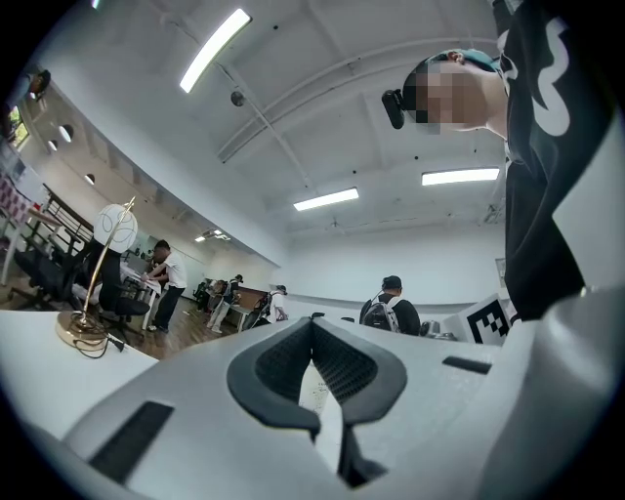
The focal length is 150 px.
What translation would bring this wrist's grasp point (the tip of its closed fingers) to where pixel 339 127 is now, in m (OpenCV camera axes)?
(0.404, -1.809, 1.647)

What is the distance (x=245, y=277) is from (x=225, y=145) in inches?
153.32

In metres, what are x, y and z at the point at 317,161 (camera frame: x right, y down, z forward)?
(0.121, -1.505, 2.328)

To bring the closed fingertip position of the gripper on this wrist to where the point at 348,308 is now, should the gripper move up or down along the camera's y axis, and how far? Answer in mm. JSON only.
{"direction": "down", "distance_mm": 1188}

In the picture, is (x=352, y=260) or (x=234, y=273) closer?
(x=352, y=260)

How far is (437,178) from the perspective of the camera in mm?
1417

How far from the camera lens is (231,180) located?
2.695 metres

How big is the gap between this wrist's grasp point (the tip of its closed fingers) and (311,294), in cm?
336.8

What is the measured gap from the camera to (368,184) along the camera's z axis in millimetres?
2416

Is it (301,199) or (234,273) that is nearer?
(301,199)

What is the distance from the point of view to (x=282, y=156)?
2.354 metres

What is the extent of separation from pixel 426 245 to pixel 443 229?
1.796 feet

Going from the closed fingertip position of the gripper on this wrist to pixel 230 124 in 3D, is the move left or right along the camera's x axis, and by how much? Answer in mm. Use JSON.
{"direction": "left", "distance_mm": 1378}

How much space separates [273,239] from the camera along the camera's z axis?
12.218ft

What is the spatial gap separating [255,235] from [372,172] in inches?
106.55

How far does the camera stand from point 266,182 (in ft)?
9.673

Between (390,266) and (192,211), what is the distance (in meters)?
3.867

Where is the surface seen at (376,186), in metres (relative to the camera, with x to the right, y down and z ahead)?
(1.181, -1.127, 2.407)

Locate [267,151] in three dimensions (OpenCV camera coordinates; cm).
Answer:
(-78.6, -173.9, 231.0)

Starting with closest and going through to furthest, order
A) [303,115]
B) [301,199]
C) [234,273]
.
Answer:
1. [303,115]
2. [301,199]
3. [234,273]

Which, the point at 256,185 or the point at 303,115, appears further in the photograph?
the point at 256,185

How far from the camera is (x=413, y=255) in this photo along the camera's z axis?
8.535ft

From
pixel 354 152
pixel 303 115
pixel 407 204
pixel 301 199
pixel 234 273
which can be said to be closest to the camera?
pixel 303 115

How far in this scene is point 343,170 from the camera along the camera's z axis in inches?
92.78

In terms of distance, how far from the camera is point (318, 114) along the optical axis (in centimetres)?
164.5

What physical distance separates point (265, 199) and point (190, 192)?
1704 mm

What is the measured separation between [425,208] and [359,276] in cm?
194.6
